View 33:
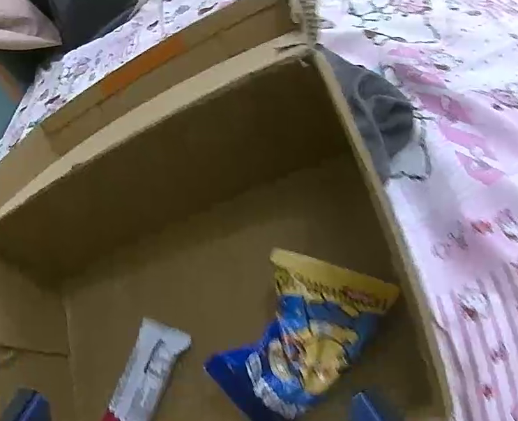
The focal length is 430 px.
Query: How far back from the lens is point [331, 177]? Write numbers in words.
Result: Twenty-nine centimetres
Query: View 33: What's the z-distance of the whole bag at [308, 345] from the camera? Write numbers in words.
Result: Twenty-two centimetres
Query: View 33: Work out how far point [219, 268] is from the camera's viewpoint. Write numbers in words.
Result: Thirty centimetres
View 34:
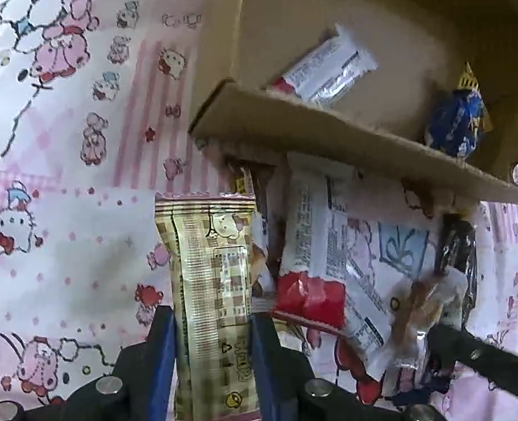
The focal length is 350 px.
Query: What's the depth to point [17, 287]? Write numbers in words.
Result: Fourteen centimetres
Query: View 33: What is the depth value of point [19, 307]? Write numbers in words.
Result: Thirty centimetres
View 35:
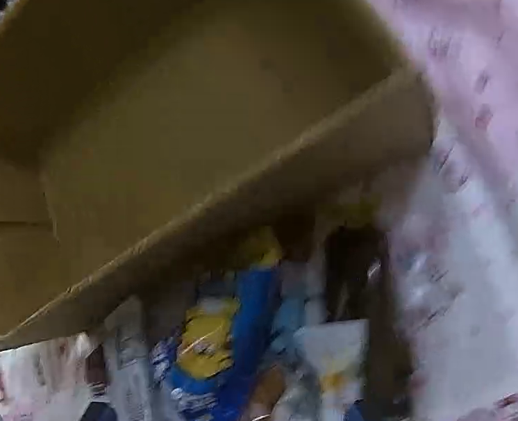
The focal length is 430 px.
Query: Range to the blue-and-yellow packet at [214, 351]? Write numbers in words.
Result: Nineteen centimetres
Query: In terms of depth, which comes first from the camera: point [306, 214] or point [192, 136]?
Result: Point [306, 214]
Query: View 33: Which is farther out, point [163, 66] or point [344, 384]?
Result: Point [163, 66]
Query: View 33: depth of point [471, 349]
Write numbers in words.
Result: Twenty-two centimetres
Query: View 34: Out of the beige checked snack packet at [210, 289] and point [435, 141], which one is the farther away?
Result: Point [435, 141]
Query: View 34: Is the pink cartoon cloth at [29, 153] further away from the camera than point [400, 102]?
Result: No
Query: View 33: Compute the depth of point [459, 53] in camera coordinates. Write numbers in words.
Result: Thirty-four centimetres
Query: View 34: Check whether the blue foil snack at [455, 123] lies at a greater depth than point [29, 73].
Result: Yes
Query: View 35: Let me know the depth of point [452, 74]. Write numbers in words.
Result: Twenty centimetres
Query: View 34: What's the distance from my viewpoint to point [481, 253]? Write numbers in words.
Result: Twenty-seven centimetres
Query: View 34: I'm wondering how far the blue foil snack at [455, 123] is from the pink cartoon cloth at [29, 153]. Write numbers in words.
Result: Twenty-eight centimetres
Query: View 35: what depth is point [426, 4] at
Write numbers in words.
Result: Twenty-two centimetres
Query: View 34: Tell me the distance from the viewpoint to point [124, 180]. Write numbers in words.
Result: Eighteen centimetres
